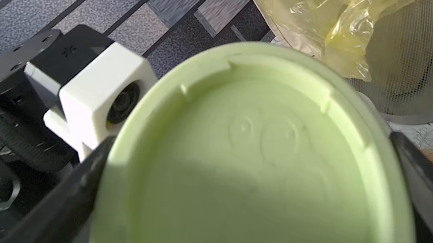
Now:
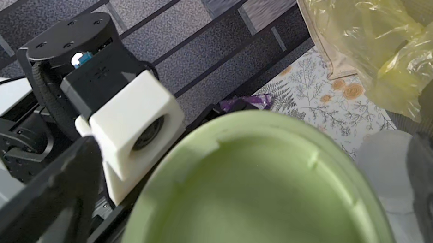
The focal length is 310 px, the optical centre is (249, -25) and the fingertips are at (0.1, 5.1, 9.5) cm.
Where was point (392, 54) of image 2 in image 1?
[335, 20]
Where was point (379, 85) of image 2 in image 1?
[328, 53]
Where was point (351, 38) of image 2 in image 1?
[297, 14]
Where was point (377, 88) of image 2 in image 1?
[327, 57]
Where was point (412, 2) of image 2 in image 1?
out of view
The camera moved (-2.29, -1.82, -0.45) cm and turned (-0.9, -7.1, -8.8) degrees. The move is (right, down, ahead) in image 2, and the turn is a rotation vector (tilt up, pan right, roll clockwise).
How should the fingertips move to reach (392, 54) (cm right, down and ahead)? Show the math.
In image 1: (335, 20)
Lens distortion: small
Without the rotation = (335, 20) rotated by (0.9, 7.1, 8.8) degrees = (370, 33)
Shift in x = 370 - 392 = -22 px
Pixels from centre = 370 - 249 = 121 px
Depth = (focal length * move right - pixels from centre * move ahead) / shift = (310 * (-2.29) - 121 * (-0.45)) / (-22) = (-709.9 - (-54.45)) / (-22) = -655.45 / (-22) = 29.8 cm
Right of the camera ~ 13.7 cm
Down from the camera ~ 7.1 cm
Offset = (right, down, depth) - fingertips = (13.7, 7.1, 29.8) - (0.1, 5.1, 9.5) = (13.6, 2.0, 20.3) cm
Would closing now pinch that exact spot? no
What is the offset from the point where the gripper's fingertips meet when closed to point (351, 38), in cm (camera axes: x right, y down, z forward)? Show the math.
In image 1: (297, 14)
Lens distortion: small
Without the rotation = (297, 14) rotated by (0.9, 7.1, 8.8) degrees = (331, 20)
Shift in x = 331 - 351 = -20 px
Pixels from centre = 331 - 249 = 82 px
Depth = (focal length * move right - pixels from centre * move ahead) / shift = (310 * (-2.29) - 82 * (-0.45)) / (-20) = (-709.9 - (-36.9)) / (-20) = -673 / (-20) = 33.6 cm
Right of the camera ~ 11.0 cm
Down from the camera ~ 6.3 cm
Offset = (right, down, depth) - fingertips = (11.0, 6.3, 33.6) - (0.1, 5.1, 9.5) = (10.9, 1.2, 24.1) cm
Would closing now pinch that exact spot? no
